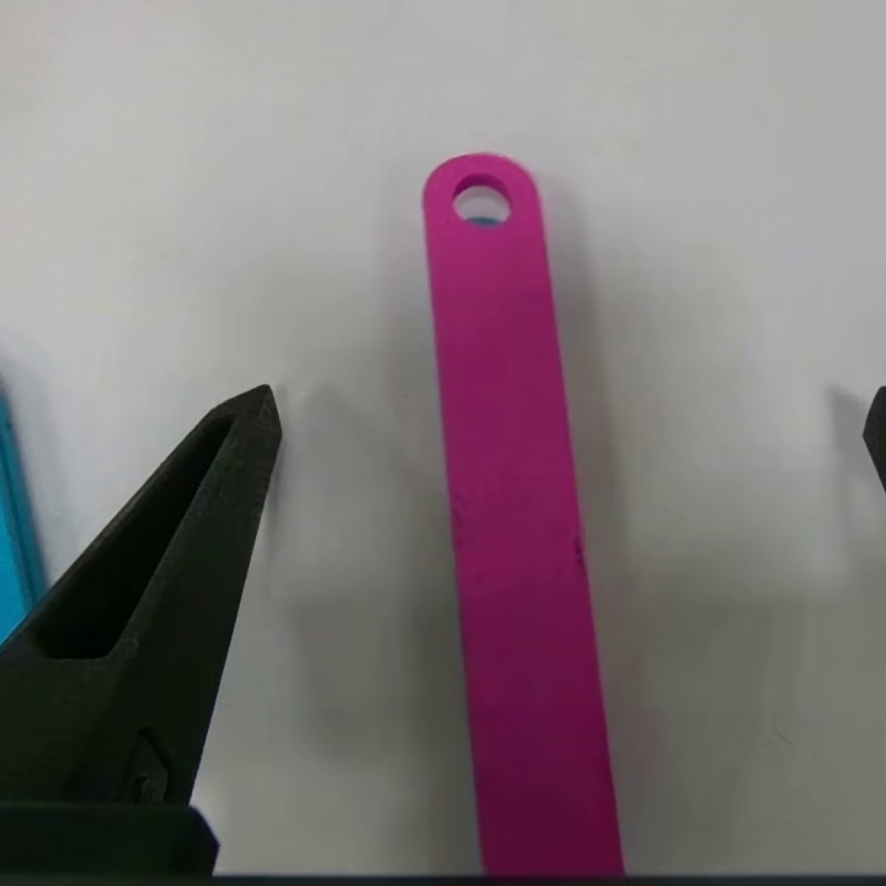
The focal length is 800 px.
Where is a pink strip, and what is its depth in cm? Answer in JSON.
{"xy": [532, 662], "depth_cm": 11.6}
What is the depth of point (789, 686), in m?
0.131
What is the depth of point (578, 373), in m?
0.140
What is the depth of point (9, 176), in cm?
13.7
